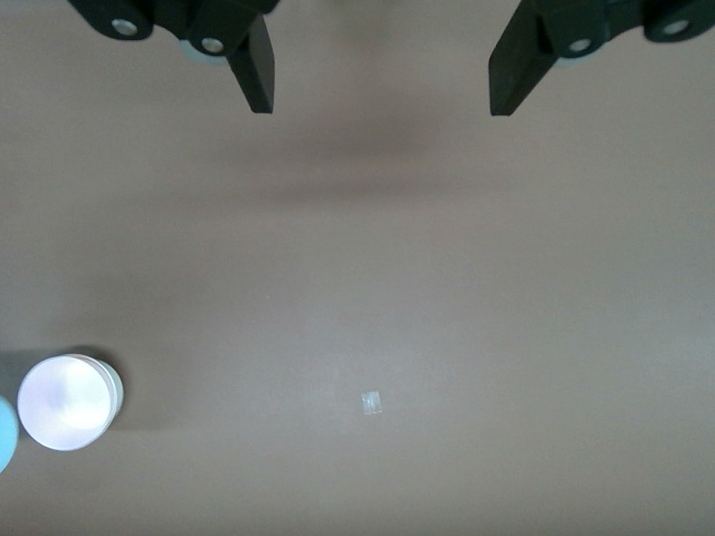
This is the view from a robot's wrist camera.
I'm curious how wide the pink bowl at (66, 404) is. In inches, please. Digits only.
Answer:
4.8
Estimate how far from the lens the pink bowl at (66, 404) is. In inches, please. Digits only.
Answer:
22.5
